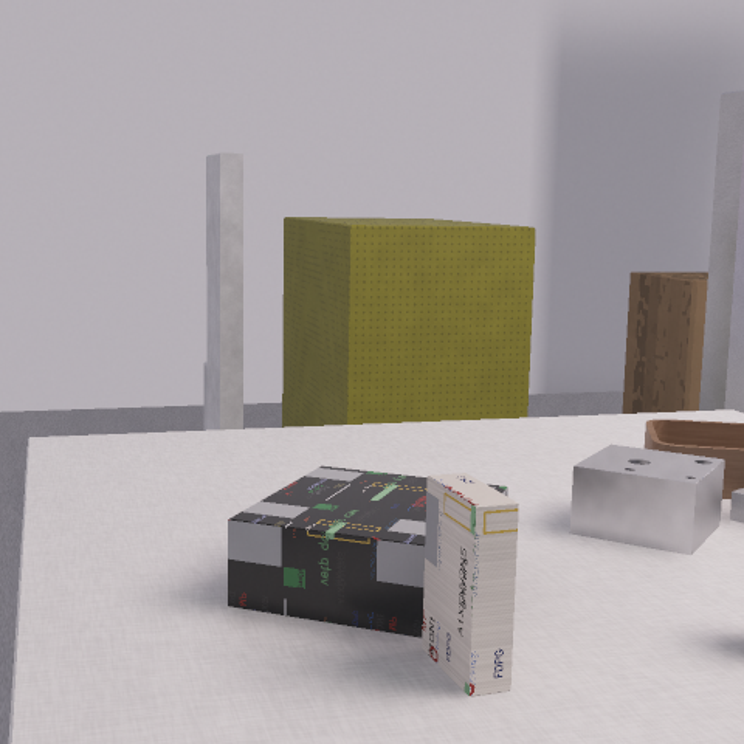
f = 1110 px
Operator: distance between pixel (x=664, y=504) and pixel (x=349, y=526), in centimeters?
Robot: 31.4 cm
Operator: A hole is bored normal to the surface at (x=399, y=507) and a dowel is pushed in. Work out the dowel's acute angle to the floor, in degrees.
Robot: 90°
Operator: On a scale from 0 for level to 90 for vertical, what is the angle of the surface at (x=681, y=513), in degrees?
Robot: 90°
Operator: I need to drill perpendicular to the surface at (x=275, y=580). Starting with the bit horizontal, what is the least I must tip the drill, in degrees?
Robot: 0°
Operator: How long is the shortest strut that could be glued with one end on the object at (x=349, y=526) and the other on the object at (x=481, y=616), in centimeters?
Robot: 0.7 cm
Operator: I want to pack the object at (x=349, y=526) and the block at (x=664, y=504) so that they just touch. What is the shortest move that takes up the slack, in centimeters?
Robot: 11.2 cm
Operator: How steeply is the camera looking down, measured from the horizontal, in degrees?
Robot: 9°
